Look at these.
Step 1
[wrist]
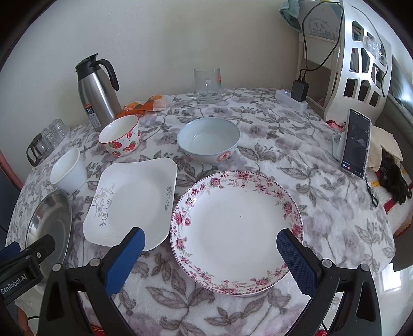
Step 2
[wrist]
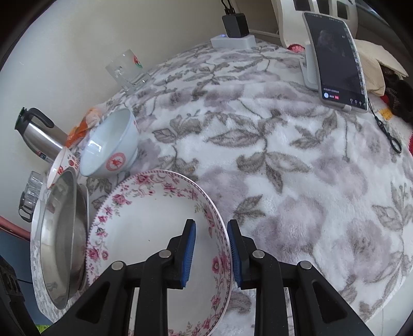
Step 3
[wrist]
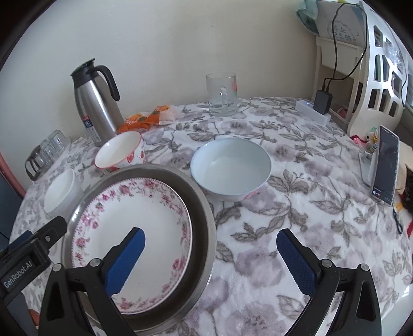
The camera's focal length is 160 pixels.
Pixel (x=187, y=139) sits 34.7 centimetres from the camera.
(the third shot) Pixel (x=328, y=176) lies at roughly 23.8 centimetres from the camera.
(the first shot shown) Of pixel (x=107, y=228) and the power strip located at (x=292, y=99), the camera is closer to pixel (x=107, y=228).
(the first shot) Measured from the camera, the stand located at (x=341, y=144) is 25.9 centimetres away.
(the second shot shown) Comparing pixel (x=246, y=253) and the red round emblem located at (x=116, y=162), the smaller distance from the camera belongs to pixel (x=246, y=253).
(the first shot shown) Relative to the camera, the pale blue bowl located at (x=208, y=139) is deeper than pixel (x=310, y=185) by 5.8 centimetres.
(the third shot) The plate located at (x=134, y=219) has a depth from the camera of 20.2 centimetres.
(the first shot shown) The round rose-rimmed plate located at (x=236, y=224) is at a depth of 22.1 centimetres.
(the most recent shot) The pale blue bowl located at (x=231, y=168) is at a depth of 24.7 centimetres.
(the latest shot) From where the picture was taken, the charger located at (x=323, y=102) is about 31.4 centimetres away.
